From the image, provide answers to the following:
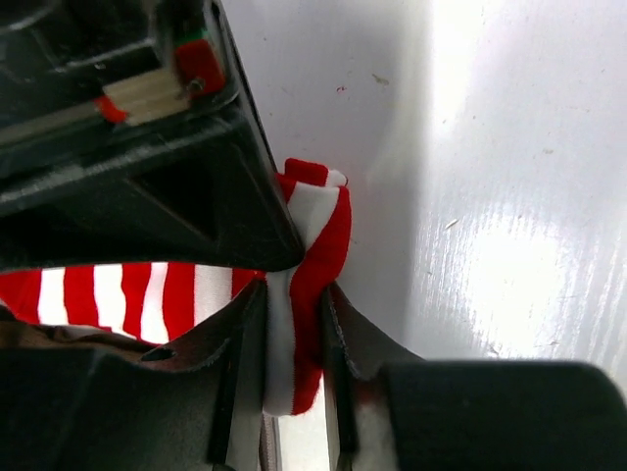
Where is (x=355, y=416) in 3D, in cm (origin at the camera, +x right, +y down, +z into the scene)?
(0.6, 2.5, 5.3)

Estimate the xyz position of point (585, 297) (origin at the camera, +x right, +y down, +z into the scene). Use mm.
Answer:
(94, 20, 130)

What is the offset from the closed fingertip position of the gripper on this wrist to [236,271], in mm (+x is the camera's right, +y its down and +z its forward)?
(-24, -5, 2)

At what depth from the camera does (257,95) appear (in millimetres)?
152

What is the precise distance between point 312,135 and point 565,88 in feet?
0.283

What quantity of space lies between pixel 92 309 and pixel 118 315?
0.013 m

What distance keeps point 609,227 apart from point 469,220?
0.043 meters

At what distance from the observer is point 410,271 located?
0.145 m

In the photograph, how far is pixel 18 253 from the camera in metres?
0.082

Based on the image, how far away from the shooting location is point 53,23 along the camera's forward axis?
43 millimetres

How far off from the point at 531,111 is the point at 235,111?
0.108 meters

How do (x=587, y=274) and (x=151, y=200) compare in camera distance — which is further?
(x=587, y=274)

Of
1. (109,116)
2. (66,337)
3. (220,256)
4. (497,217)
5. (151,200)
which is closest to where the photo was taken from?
(109,116)

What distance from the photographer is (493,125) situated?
0.426 feet

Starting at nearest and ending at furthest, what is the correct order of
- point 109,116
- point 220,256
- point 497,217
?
1. point 109,116
2. point 220,256
3. point 497,217

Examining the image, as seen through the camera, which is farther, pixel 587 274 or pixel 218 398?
pixel 587 274

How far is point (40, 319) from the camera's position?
169mm

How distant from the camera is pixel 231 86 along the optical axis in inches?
2.48

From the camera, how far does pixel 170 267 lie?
0.158m

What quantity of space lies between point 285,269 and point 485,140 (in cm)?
8.1

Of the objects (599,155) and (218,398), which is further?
(599,155)

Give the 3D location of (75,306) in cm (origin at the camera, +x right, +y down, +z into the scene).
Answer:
(-10.4, 3.0, 16.8)

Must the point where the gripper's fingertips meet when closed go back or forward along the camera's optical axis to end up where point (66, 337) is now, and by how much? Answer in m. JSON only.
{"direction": "forward", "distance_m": 0.041}

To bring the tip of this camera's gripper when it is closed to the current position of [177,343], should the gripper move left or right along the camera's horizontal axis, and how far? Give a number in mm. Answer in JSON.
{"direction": "left", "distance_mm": 23}

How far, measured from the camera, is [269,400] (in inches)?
5.03

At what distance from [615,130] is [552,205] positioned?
0.029 m

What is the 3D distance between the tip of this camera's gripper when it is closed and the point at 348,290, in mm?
21
